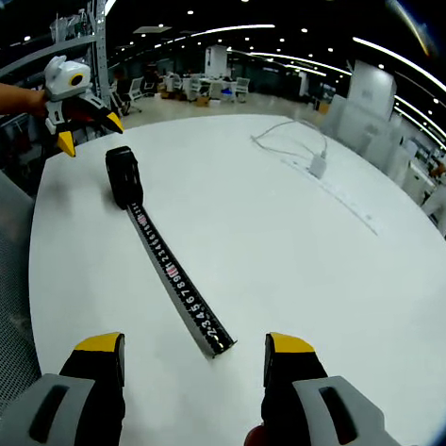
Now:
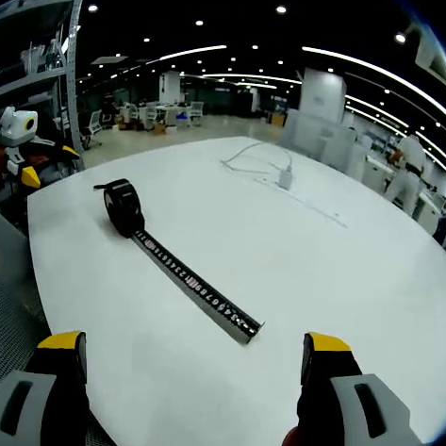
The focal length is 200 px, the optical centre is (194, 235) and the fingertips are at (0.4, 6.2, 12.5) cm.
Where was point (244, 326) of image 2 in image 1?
[214, 338]
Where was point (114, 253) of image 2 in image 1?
[107, 225]
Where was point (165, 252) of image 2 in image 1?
[154, 230]
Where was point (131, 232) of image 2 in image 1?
[127, 203]
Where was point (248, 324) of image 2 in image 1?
[219, 336]
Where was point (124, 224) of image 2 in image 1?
[120, 195]
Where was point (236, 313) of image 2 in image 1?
[209, 319]
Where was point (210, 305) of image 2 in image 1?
[183, 303]
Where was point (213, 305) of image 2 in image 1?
[186, 304]
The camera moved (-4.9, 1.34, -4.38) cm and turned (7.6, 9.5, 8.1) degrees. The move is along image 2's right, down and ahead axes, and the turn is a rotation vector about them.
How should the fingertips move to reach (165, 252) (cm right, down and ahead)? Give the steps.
Match in image 1: (154, 230)
Lens distortion: small
With the camera's turn undone = (154, 230) rotated by (-7.6, -9.5, -8.1) degrees = (119, 265)
Shift in x = 119 - 165 = -46 px
Pixels from centre = 119 - 194 = -75 px
Depth = (focal length · move right - pixels from centre · move ahead) / shift = (200 · (-4.9) - (-75) · (-4.38)) / (-46) = (-980 - 328.5) / (-46) = -1308.5 / (-46) = 28.4 cm
Right of the camera = (x - centre x) · depth / focal length = (165 - 194) · 28.4 / 200 = -4.1 cm
Down from the camera = (y - centre y) · depth / focal length = (252 - 235) · 28.4 / 200 = 2.4 cm
Offset = (right, down, depth) - fingertips = (-4.1, 2.4, 28.4) - (0.4, 6.2, 12.5) = (-4.5, -3.8, 15.9) cm
Is that point where the fingertips would close? no
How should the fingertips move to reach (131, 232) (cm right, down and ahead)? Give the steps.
Match in image 1: (127, 203)
Lens distortion: small
With the camera's turn undone = (127, 203) rotated by (-7.6, -9.5, -8.1) degrees = (86, 241)
Shift in x = 86 - 131 = -45 px
Pixels from centre = 86 - 194 = -108 px
Depth = (focal length · move right - pixels from centre · move ahead) / shift = (200 · (-4.9) - (-108) · (-4.38)) / (-45) = (-980 - 473.04) / (-45) = -1453.04 / (-45) = 32.3 cm
Right of the camera ≈ -10.5 cm
Down from the camera ≈ -0.5 cm
Offset = (right, down, depth) - fingertips = (-10.5, -0.5, 32.3) - (0.4, 6.2, 12.5) = (-10.9, -6.7, 19.8) cm
Is that point where the fingertips would close? no
